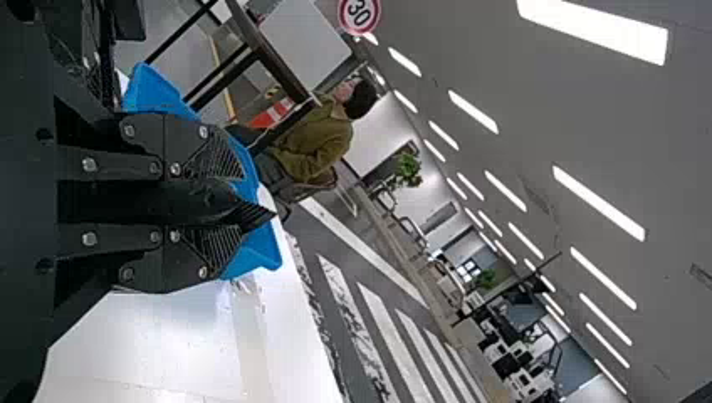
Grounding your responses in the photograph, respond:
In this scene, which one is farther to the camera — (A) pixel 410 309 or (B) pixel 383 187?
(B) pixel 383 187

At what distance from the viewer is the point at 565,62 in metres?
3.027

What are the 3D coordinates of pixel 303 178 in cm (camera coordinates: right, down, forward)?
(-33.5, -12.0, 209.2)

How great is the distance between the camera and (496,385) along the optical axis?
6.543m

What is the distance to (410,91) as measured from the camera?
6957mm

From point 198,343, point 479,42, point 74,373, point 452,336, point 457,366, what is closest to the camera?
point 74,373

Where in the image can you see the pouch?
[257,217]

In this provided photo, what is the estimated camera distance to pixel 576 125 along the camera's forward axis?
11.312 ft

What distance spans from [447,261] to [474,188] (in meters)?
1.588

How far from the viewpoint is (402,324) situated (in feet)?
14.398

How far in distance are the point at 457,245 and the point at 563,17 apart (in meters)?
5.575

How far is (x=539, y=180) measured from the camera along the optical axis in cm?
505.6

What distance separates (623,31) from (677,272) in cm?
285.4

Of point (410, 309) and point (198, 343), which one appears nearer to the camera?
point (198, 343)

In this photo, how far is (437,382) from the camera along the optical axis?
156.02 inches

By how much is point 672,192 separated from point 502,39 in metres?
2.012

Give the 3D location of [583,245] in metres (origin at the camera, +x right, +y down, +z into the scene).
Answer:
(3.249, 0.677, 5.305)

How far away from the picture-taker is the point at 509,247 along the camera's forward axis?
7483mm
